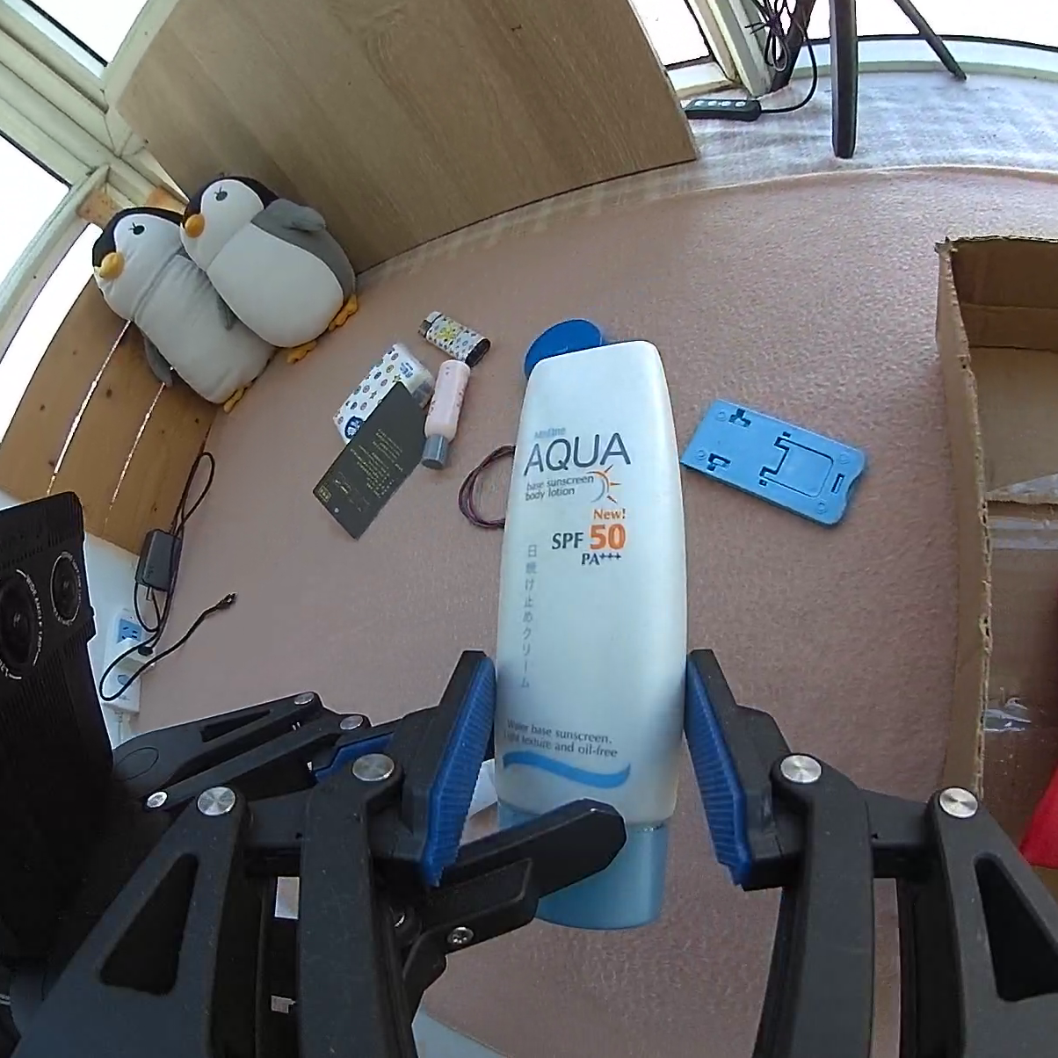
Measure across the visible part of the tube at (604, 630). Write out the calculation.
Actual size ≈ 4.2 cm
Edges: (496, 624), (686, 635)
Size in pixels = √((686 - 496)² + (635 - 624)²) = 190 px
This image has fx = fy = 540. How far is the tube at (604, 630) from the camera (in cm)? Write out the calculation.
Depth = focal length · actual size / size in pixels = 540 · 4.2 / 190 = 11.9 cm
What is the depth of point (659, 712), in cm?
10.6
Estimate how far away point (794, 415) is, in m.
0.228
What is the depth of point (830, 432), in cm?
21.7
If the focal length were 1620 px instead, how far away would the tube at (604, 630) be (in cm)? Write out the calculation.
Depth = focal length · actual size / size in pixels = 1620 · 4.2 / 190 = 35.8 cm
